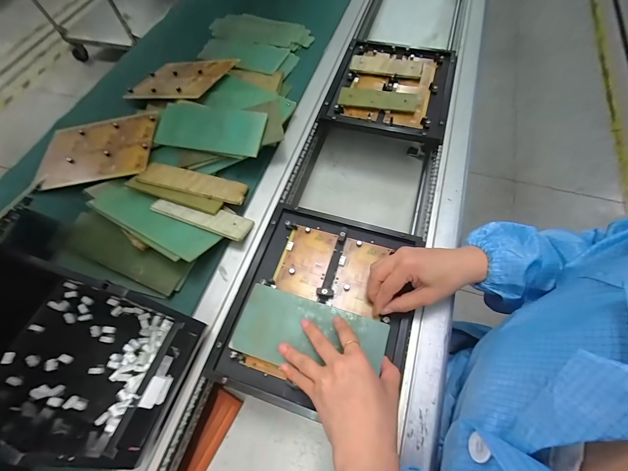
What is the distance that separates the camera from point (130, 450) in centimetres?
29.8

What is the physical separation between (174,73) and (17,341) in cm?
51.8

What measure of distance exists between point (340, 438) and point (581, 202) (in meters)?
1.410

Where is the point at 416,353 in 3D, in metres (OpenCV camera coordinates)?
(0.127, 0.147, 0.363)

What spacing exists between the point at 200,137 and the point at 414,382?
1.579 ft

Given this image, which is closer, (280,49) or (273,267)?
(273,267)

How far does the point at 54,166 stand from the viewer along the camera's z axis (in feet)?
1.641

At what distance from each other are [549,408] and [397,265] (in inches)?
7.33

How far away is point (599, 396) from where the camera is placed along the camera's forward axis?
175mm

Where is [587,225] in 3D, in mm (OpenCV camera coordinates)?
(1100, -41, 1179)

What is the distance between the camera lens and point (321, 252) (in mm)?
439

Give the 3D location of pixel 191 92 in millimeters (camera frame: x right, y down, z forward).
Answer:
(-217, -255, 522)

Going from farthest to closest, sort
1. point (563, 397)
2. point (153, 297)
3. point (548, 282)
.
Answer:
1. point (153, 297)
2. point (548, 282)
3. point (563, 397)

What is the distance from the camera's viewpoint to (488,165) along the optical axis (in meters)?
1.470

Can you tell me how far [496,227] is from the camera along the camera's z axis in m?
0.366

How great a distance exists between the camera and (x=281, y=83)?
60.0 cm

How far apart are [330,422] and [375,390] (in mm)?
51

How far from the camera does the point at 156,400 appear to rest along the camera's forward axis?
0.321 meters

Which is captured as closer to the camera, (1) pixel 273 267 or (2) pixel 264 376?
(2) pixel 264 376

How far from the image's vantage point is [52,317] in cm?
39.2

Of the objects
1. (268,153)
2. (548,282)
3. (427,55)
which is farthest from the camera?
(427,55)

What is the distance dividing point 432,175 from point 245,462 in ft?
1.750

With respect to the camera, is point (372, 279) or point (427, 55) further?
point (427, 55)
